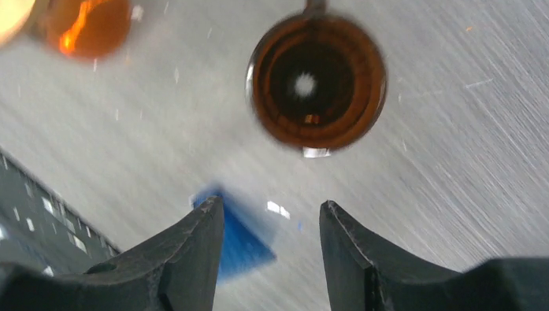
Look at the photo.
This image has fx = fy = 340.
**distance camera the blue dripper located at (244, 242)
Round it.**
32 cm.

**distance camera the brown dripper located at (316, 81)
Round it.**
33 cm.

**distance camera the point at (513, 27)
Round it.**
33 cm.

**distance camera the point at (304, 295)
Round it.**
38 cm.

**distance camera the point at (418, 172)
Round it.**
35 cm.

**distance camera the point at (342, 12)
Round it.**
32 cm.

